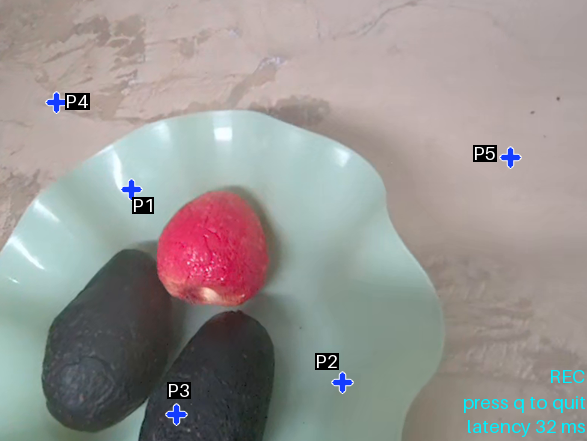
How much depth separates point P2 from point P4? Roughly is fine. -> Something like 17 cm.
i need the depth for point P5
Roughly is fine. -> Roughly 29 cm.
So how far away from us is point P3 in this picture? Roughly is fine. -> It's 21 cm away.
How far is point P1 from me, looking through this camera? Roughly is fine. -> Somewhere near 29 cm.
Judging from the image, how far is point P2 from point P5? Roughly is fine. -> That's roughly 15 cm.
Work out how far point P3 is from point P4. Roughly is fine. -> That's roughly 30 cm.
